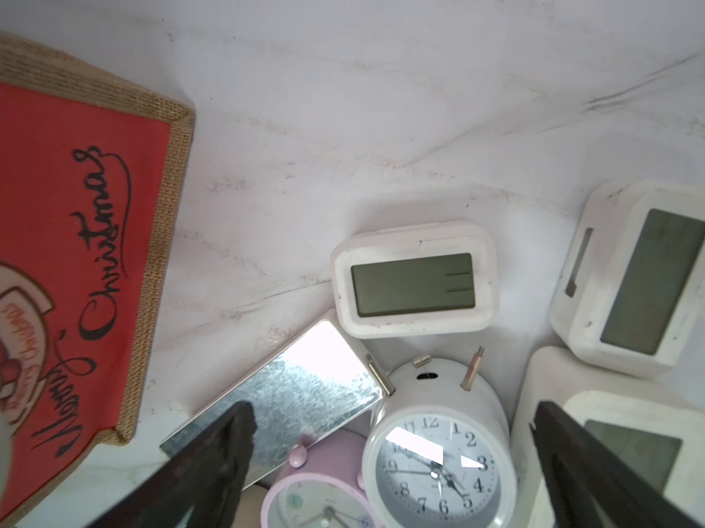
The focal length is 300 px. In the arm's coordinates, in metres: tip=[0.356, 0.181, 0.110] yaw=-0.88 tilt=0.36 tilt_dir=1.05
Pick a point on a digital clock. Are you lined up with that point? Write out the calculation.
Digital clock: at (413, 278)
Going straight down, the gripper lands at: (410, 334)
Gap right in the image ~ 0.001 m
Gap up in the image ~ 0.030 m
Image right, in the arm's axes = (cos(yaw), sin(yaw)) = (cos(-0.88), sin(-0.88)) = (0.637, -0.771)
Image up, in the arm's axes = (-sin(yaw), cos(yaw)) = (0.771, 0.637)
Move = gap right * image right + gap up * image up = 0.001 * (0.637, -0.771) + 0.030 * (0.771, 0.637) = (0.024, 0.018) m
Goal = tip + move = (0.356, 0.181) + (0.024, 0.018) = (0.380, 0.199) m
Length of the move = sqrt(0.024**2 + 0.018**2) = 0.030 m
Lined up (within 0.02 m)? 0.030 >= 0.02, so no
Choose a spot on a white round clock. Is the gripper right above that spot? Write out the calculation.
White round clock: at (437, 457)
Going straight down, the gripper lands at: (410, 334)
Gap right in the image ~ 0.017 m
Gap up in the image ~ -0.064 m
Image right, in the arm's axes = (cos(yaw), sin(yaw)) = (cos(-0.88), sin(-0.88)) = (0.637, -0.771)
Image up, in the arm's axes = (-sin(yaw), cos(yaw)) = (0.771, 0.637)
Move = gap right * image right + gap up * image up = 0.017 * (0.637, -0.771) + (-0.064) * (0.771, 0.637) = (-0.039, -0.054) m
Goal = tip + move = (0.356, 0.181) + (-0.039, -0.054) = (0.317, 0.127) m
Length of the move = sqrt((-0.039)**2 + (-0.054)**2) = 0.067 m
Lined up (within 0.02 m)? 0.067 >= 0.02, so no
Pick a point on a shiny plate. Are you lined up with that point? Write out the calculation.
Shiny plate: at (290, 389)
Going straight down, the gripper lands at: (410, 334)
Gap right in the image ~ -0.076 m
Gap up in the image ~ -0.041 m
Image right, in the arm's axes = (cos(yaw), sin(yaw)) = (cos(-0.88), sin(-0.88)) = (0.637, -0.771)
Image up, in the arm's axes = (-sin(yaw), cos(yaw)) = (0.771, 0.637)
Move = gap right * image right + gap up * image up = -0.076 * (0.637, -0.771) + (-0.041) * (0.771, 0.637) = (-0.080, 0.032) m
Goal = tip + move = (0.356, 0.181) + (-0.080, 0.032) = (0.276, 0.213) m
Length of the move = sqrt((-0.080)**2 + 0.032**2) = 0.086 m
Lined up (within 0.02 m)? 0.086 >= 0.02, so no
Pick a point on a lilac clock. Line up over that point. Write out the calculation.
Lilac clock: at (318, 499)
Going straight down, the gripper lands at: (410, 334)
Gap right in the image ~ -0.060 m
Gap up in the image ~ -0.115 m
Image right, in the arm's axes = (cos(yaw), sin(yaw)) = (cos(-0.88), sin(-0.88)) = (0.637, -0.771)
Image up, in the arm's axes = (-sin(yaw), cos(yaw)) = (0.771, 0.637)
Move = gap right * image right + gap up * image up = -0.060 * (0.637, -0.771) + (-0.115) * (0.771, 0.637) = (-0.127, -0.027) m
Goal = tip + move = (0.356, 0.181) + (-0.127, -0.027) = (0.229, 0.154) m
Length of the move = sqrt((-0.127)**2 + (-0.027)**2) = 0.130 m
Already lined up (within 0.02 m)? 0.130 >= 0.02, so no
